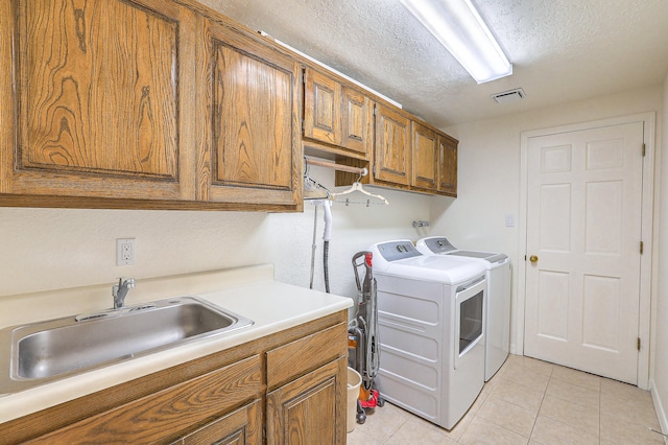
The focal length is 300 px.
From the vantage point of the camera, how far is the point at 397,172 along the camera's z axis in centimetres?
229

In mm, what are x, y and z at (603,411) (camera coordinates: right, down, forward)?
(1866, 1303, 2090)

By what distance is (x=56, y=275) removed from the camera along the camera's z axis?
3.84 ft

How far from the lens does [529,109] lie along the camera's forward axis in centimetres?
280

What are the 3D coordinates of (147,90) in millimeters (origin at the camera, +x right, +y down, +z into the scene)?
(-642, -455, 1041)

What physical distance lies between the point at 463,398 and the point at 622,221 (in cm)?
192

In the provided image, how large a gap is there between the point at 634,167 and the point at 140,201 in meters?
3.36

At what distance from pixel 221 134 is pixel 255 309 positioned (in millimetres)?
740

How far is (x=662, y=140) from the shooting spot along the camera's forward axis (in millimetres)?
2240

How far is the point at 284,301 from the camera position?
54.9 inches

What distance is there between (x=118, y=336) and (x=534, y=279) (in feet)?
10.5

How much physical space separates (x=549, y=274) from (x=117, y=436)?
3.24 m

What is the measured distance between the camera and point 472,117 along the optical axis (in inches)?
119

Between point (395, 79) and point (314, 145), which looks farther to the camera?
point (395, 79)

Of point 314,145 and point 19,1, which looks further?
point 314,145

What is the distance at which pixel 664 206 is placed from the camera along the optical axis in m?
2.09

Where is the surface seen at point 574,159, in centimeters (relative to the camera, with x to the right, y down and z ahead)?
(211, -55, 264)

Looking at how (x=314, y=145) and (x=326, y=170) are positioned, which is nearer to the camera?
(x=314, y=145)

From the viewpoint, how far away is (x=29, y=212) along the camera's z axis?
1.12 metres

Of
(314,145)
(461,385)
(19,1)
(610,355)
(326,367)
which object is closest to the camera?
(19,1)

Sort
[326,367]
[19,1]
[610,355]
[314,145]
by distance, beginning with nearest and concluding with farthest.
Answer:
[19,1], [326,367], [314,145], [610,355]

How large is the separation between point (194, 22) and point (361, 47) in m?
0.97

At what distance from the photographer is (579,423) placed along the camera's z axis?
1970 millimetres
